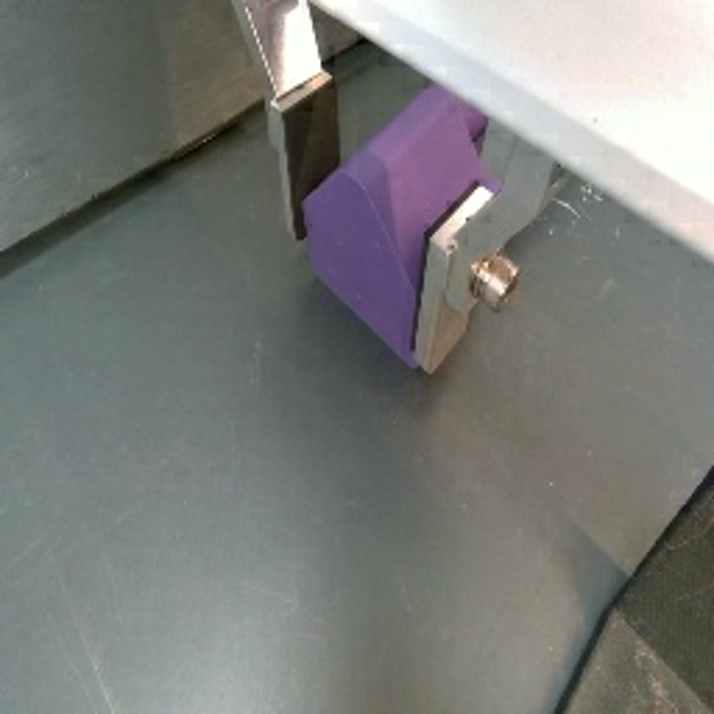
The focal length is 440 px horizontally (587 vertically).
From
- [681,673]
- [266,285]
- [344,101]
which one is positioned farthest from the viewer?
[344,101]

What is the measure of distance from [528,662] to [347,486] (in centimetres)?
5.8

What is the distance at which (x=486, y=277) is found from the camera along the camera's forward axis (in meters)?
0.104

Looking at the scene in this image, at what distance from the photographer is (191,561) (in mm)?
120

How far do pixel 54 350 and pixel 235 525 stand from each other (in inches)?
3.43

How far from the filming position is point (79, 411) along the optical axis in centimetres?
14.2

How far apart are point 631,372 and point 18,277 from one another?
0.231 meters

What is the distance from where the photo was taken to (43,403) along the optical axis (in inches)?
5.67

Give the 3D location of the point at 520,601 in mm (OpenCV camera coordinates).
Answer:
(46, 49, 116)

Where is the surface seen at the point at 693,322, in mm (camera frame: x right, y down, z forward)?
(128, -10, 160)

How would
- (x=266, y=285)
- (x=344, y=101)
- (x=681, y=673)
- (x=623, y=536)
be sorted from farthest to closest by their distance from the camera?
(x=344, y=101)
(x=266, y=285)
(x=623, y=536)
(x=681, y=673)

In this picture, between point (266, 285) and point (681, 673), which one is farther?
point (266, 285)

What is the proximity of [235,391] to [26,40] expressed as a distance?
133mm

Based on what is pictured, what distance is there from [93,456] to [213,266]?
68 mm

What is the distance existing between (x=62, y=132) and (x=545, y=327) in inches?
7.73

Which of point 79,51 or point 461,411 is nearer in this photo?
point 461,411

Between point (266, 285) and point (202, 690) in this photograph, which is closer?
point (202, 690)

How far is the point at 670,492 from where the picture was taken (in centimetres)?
12.9

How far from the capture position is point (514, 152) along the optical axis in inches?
3.37

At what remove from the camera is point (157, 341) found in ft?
0.511

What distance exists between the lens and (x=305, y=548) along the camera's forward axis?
122 mm

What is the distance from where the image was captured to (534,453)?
0.445 feet

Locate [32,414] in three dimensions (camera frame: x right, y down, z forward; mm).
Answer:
(-104, 14, 142)
